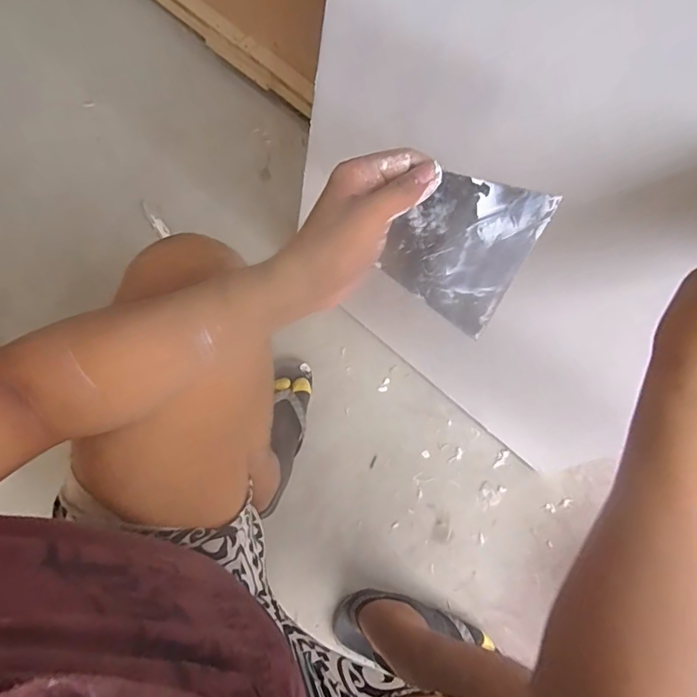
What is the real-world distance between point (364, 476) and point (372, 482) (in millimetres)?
17

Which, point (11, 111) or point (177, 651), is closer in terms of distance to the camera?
point (177, 651)

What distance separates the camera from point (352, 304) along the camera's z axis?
2.752ft

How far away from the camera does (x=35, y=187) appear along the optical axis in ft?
3.402

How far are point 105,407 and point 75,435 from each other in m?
0.041

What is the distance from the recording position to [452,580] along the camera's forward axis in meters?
0.783

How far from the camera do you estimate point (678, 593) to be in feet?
0.868

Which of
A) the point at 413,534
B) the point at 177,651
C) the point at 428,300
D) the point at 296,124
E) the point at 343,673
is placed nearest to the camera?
the point at 177,651

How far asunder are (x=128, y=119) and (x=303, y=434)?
32.44 inches

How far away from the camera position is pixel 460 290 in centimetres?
34.2

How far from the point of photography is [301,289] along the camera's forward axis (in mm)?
326

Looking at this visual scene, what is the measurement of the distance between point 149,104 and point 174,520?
97.4cm

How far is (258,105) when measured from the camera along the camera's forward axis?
970 mm

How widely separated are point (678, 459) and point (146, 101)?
3.866 feet

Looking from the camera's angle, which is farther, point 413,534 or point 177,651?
point 413,534

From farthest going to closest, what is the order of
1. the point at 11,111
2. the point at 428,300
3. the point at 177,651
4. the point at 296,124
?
the point at 11,111 > the point at 296,124 > the point at 428,300 > the point at 177,651

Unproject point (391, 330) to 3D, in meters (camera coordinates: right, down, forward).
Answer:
(0.077, -0.033, 0.851)

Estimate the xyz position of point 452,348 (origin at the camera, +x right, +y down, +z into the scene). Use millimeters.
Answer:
(181, 1, 821)

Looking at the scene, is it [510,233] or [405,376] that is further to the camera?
[405,376]

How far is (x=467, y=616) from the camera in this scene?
0.769 metres

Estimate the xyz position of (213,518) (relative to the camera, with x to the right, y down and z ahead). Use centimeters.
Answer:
(-13.1, 16.5, 45.7)

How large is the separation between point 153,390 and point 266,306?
0.391ft

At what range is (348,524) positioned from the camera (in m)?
0.811
